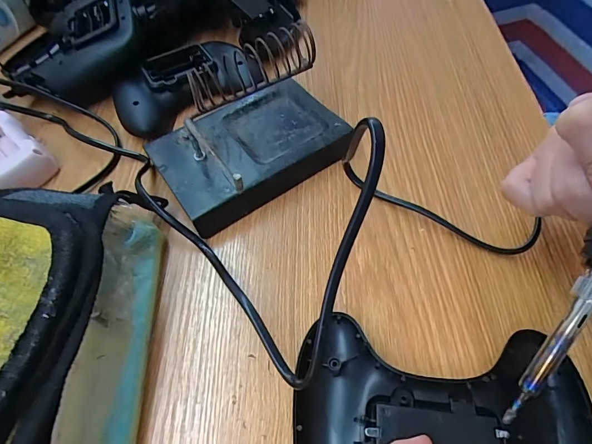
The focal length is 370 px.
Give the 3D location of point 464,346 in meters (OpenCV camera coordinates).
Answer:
(0.087, 0.064, 0.189)

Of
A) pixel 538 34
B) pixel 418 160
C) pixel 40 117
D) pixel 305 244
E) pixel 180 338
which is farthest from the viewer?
pixel 538 34

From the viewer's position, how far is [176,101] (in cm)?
30.7

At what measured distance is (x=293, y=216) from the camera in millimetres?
243

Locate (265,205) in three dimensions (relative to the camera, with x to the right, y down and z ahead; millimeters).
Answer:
(-21, -12, 249)

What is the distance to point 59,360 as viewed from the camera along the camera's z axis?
0.152 m

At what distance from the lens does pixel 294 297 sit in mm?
210

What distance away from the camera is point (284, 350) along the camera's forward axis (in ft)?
0.640

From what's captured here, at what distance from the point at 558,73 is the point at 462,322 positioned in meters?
1.570

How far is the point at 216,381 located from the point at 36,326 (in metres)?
0.086

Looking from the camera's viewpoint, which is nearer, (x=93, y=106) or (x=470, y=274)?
(x=470, y=274)

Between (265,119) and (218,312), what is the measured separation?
0.147m

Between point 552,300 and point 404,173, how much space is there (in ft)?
0.376

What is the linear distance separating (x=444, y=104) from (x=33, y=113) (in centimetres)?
34.1

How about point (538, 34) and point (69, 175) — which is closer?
point (69, 175)

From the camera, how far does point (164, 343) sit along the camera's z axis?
201mm

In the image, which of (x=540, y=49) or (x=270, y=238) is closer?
(x=270, y=238)

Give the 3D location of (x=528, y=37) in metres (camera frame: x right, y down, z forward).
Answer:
(0.848, -0.671, 1.334)

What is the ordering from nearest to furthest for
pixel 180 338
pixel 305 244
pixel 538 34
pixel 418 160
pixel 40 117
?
1. pixel 180 338
2. pixel 305 244
3. pixel 418 160
4. pixel 40 117
5. pixel 538 34

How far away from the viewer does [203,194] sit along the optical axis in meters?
0.233

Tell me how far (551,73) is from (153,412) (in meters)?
1.681

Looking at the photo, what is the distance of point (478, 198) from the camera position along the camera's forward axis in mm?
239

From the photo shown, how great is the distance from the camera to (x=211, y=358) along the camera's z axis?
0.196m
